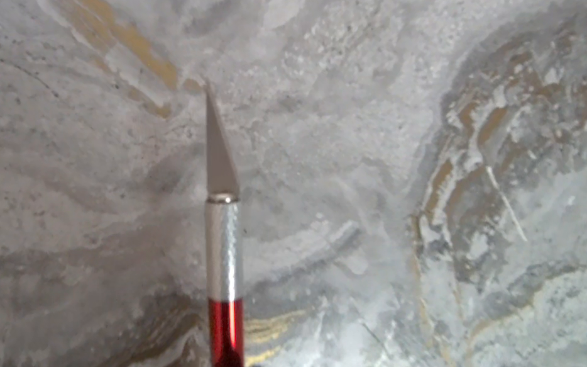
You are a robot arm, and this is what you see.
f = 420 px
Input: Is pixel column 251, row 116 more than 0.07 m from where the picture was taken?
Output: Yes.
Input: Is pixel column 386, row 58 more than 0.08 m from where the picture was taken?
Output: Yes.
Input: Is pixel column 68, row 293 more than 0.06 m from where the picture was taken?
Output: Yes.
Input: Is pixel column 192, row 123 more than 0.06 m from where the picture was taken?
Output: Yes.
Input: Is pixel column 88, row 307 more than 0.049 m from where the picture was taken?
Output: Yes.
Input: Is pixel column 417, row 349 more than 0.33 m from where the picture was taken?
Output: No.
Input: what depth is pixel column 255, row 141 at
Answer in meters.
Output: 0.116 m.
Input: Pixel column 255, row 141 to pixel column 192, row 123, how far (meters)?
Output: 0.018 m.
